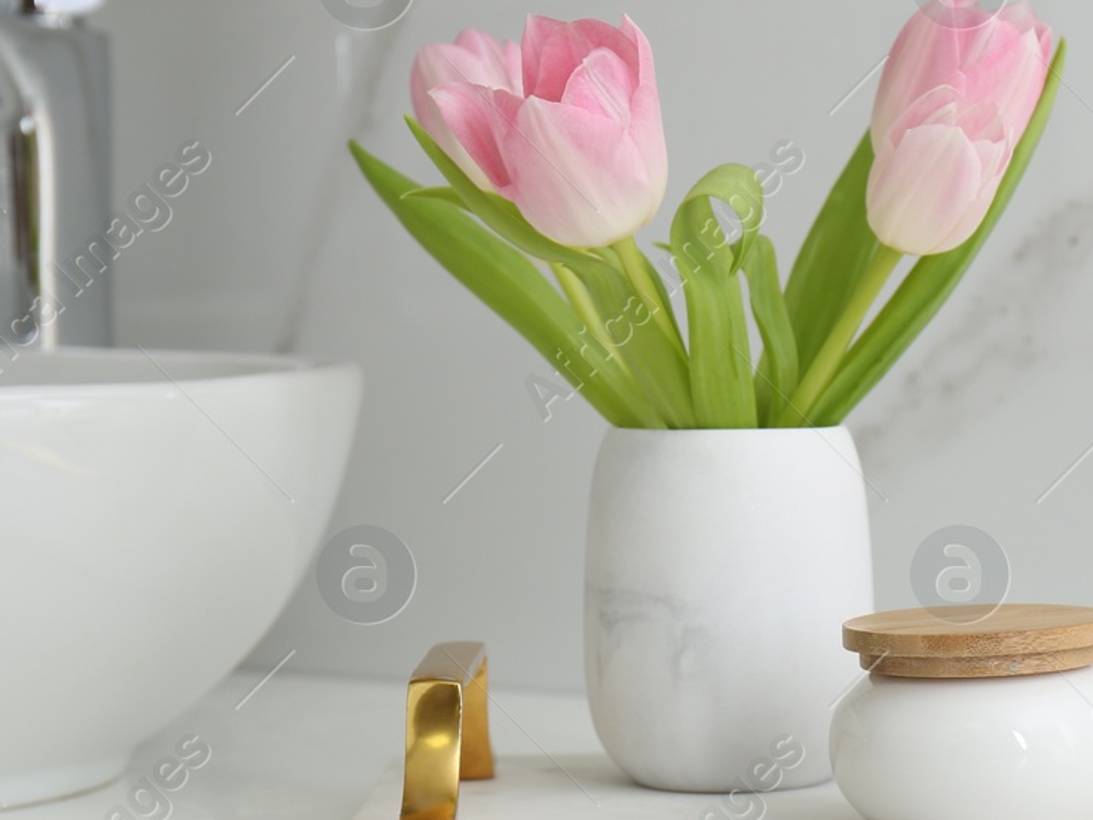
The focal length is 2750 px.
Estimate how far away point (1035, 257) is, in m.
0.982
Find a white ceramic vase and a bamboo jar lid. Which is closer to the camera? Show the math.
White ceramic vase: pixel (722, 599), depth ~ 80.2 cm
Bamboo jar lid: pixel (980, 639), depth ~ 72.2 cm
Comparison: 72.2 < 80.2
Answer: bamboo jar lid
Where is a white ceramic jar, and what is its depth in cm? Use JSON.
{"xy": [983, 722], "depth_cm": 72.5}
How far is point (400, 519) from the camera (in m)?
1.091
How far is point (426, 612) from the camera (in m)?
1.091
